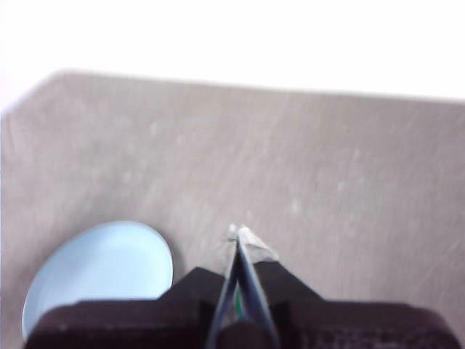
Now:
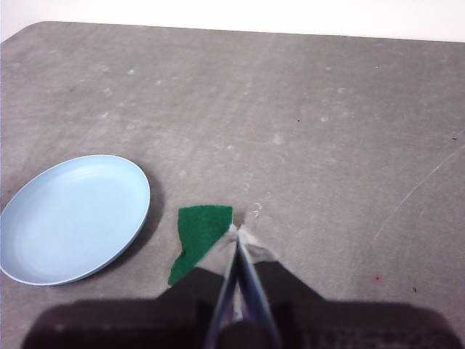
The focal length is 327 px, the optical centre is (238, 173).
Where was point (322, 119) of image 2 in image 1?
[339, 185]
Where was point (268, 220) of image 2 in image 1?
hidden
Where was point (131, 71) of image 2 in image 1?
[153, 125]
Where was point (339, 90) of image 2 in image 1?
[356, 152]
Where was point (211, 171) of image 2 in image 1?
hidden
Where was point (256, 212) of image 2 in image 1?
hidden
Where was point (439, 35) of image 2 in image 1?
[455, 94]
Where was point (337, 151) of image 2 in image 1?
[356, 221]
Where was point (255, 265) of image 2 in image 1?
on the gripper
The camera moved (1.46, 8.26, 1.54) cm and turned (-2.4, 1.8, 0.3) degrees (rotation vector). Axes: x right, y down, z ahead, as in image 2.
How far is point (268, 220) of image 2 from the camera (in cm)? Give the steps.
In image 1: hidden, so can't triangulate
Depth ≈ 41.7 cm
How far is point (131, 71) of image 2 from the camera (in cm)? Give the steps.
In image 1: (153, 125)
Lens distortion: small
Without the rotation = (153, 125) rotated by (2.4, -1.8, -0.3) degrees = (141, 111)
Disparity in y = 111 − 71 = 40 px
Pixels from centre = 111 − 173 = -62 px
Depth = (focal length × move down − pixels from centre × move ahead) / disparity = (327 × 8.26 − (-62) × 1.54) / 40 = (2701.02 − (-95.48)) / 40 = 2796.5 / 40 = 69.9 cm
